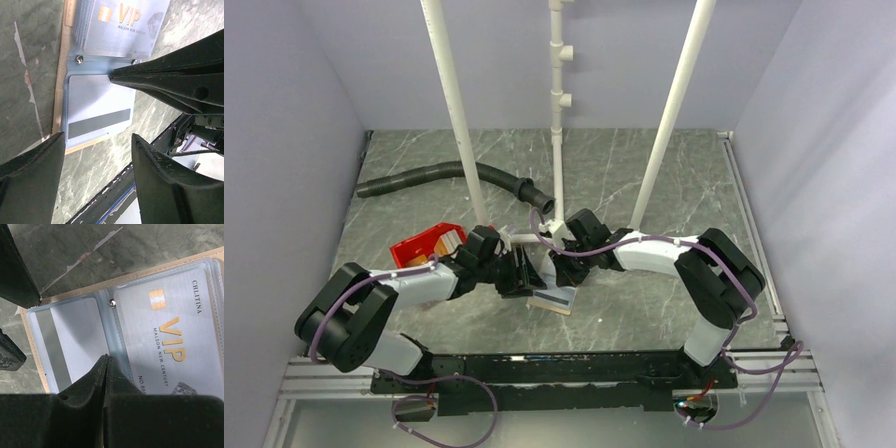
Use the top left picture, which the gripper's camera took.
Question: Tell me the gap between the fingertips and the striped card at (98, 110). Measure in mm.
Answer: 35 mm.

